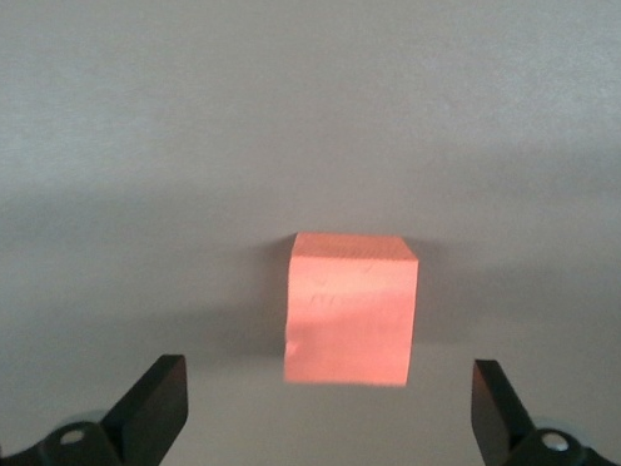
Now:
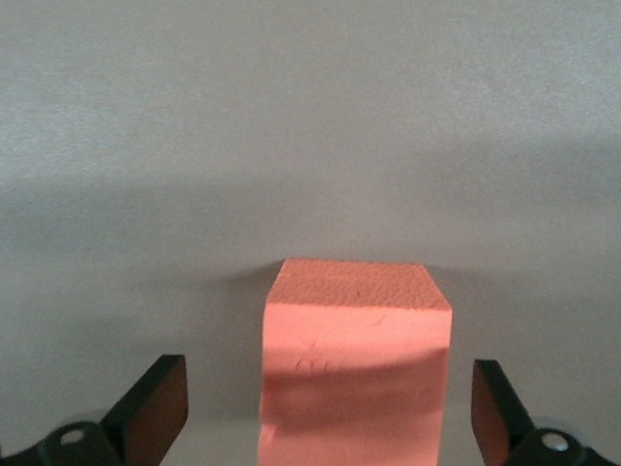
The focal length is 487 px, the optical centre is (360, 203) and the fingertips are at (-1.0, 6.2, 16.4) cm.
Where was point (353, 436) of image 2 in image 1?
[352, 349]
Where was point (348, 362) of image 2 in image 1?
[347, 296]
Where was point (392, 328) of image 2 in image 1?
[377, 274]
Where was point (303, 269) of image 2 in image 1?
[312, 238]
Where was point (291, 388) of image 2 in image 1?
[307, 316]
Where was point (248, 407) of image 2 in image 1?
[268, 345]
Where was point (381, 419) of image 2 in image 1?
[370, 336]
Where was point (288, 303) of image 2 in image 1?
[306, 257]
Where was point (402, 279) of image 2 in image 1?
[384, 245]
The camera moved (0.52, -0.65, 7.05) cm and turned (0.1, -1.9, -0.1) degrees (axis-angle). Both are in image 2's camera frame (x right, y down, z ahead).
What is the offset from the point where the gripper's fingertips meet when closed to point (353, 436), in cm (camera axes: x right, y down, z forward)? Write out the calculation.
Match in image 1: (352, 349)
Lens distortion: small
With the camera's turn undone = (352, 349) rotated by (-0.1, 1.9, 0.1) degrees = (368, 350)
Shift in y = 350 - 436 = -86 px
Pixels from centre = 350 - 203 = 147 px
Depth = (focal length * move down - pixels from centre * move ahead) / shift = (487 * (-0.65) - 147 * 7.05) / (-86) = (-316.55 - 1036.35) / (-86) = -1352.9 / (-86) = 15.7 cm
Right of the camera = (x - centre x) * depth / focal length = (353 - 360) * 15.7 / 487 = -0.2 cm
Down from the camera = (y - centre y) * depth / focal length = (436 - 203) * 15.7 / 487 = 7.5 cm
From the fingertips = (right, down, depth) - fingertips = (-0.2, 7.5, 15.7) - (-1.0, 6.2, 16.4) = (0.8, 1.3, -0.7) cm
If I closed now, would that point be between the fingertips? maybe
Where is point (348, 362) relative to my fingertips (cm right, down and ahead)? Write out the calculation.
Match in image 1: (347, 296)
Lens distortion: small
With the camera's turn undone = (347, 296) rotated by (-0.1, 1.9, 0.1) degrees = (363, 297)
Shift in y = 297 - 362 = -65 px
Pixels from centre = 297 - 203 = 94 px
Depth = (focal length * move down - pixels from centre * move ahead) / shift = (487 * (-0.65) - 94 * 7.05) / (-65) = (-316.55 - 662.7) / (-65) = -979.25 / (-65) = 15.1 cm
Right of the camera = (x - centre x) * depth / focal length = (348 - 360) * 15.1 / 487 = -0.4 cm
Down from the camera = (y - centre y) * depth / focal length = (362 - 203) * 15.1 / 487 = 4.9 cm
From the fingertips = (right, down, depth) - fingertips = (-0.4, 4.9, 15.1) - (-1.0, 6.2, 16.4) = (0.6, -1.3, -1.3) cm
If I closed now, would that point be between the fingertips? maybe
